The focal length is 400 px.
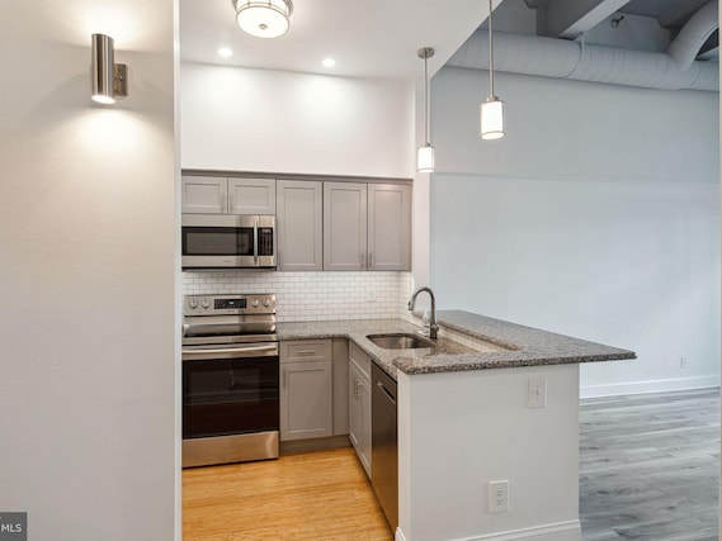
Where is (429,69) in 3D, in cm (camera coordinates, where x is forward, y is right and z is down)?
(339, 57, -171)

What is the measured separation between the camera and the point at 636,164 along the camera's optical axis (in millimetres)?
4479

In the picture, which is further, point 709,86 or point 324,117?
point 709,86

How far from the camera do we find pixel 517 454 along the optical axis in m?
2.01

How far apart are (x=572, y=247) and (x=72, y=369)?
4493mm

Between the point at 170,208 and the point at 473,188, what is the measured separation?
3.19 meters

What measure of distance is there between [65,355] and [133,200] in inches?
25.8

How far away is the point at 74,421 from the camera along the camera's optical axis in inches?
59.0

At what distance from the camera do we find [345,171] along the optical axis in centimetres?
353

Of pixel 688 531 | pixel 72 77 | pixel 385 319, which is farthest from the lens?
pixel 385 319

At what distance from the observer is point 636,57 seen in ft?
12.8

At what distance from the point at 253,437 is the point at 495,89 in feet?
12.8

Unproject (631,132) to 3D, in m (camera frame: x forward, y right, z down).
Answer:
(4.44, 2.93, -1.50)

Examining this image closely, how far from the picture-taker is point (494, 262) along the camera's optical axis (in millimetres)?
4146

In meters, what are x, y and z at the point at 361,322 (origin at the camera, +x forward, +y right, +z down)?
(3.70, 0.00, 0.48)

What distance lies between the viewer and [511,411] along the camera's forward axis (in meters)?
2.00

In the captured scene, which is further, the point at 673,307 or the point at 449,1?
the point at 673,307

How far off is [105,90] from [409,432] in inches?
74.4

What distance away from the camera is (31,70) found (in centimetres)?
144

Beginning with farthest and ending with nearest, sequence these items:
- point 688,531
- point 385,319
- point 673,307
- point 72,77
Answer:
point 673,307 > point 385,319 > point 688,531 > point 72,77

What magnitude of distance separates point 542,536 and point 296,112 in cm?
341

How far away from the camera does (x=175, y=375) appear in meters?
1.60
